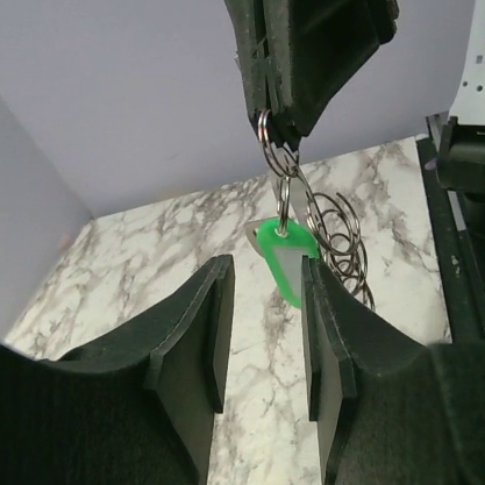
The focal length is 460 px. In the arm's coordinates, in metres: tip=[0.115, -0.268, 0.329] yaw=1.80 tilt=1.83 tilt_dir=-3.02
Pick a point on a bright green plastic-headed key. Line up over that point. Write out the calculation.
Bright green plastic-headed key: pixel (282, 251)
Spot straight below the gripper: below the image
Error right in the image ≈ 0.004 m
Error up in the image ≈ 0.011 m
Image right, in the arm's axes = (cos(yaw), sin(yaw)) = (cos(1.80), sin(1.80)) = (-0.227, 0.974)
Image up, in the arm's axes = (-sin(yaw), cos(yaw)) = (-0.974, -0.227)
Move = error right × image right + error up × image up = 0.004 × (-0.227, 0.974) + 0.011 × (-0.974, -0.227) = (-0.012, 0.001) m
Goal = tip + move = (0.115, -0.268) + (-0.012, 0.001) = (0.103, -0.267) m
Length of the move = √((-0.012)² + 0.001²) = 0.012 m
Lined up already (within 0.02 m)? 0.012 < 0.02, so yes
